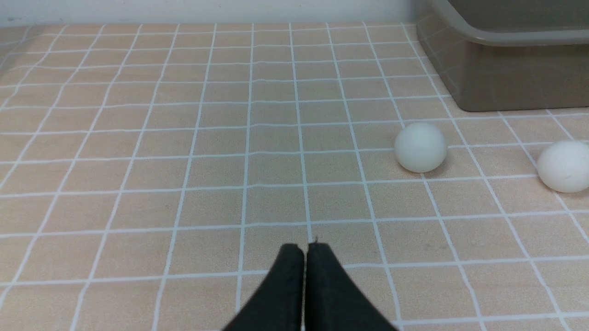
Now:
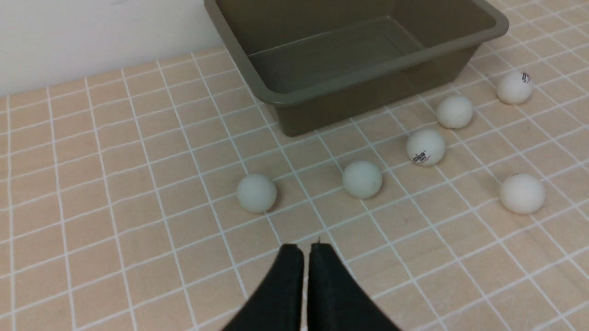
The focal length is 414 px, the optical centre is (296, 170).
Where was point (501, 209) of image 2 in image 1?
out of view
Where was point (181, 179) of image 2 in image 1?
[328, 121]
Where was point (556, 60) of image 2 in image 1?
out of view
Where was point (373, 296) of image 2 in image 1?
[571, 313]
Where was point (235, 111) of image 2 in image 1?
[401, 76]
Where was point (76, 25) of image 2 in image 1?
out of view
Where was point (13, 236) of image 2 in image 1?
[145, 128]
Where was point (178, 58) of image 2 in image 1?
[348, 24]
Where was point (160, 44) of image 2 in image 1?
[333, 9]
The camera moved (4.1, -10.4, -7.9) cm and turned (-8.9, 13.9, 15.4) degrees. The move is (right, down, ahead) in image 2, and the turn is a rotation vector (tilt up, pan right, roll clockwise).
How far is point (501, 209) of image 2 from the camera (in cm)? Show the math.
Same point in image 1: out of view, so can't triangulate
Depth by eye ≈ 41.7 cm
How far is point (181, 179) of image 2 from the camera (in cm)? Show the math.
Same point in image 1: (328, 121)
Lens distortion: small
Without the rotation = (328, 121) rotated by (8.9, -13.9, -15.4) degrees = (203, 60)
Parallax in y = 60 - 179 = -119 px
Pixels from centre = 60 - 170 = -110 px
Depth = (focal length * move down - pixels from centre * move ahead) / parallax = (414 * (-10.4) - (-110) * (-7.9)) / (-119) = (-4305.6 - 869) / (-119) = -5174.6 / (-119) = 43.5 cm
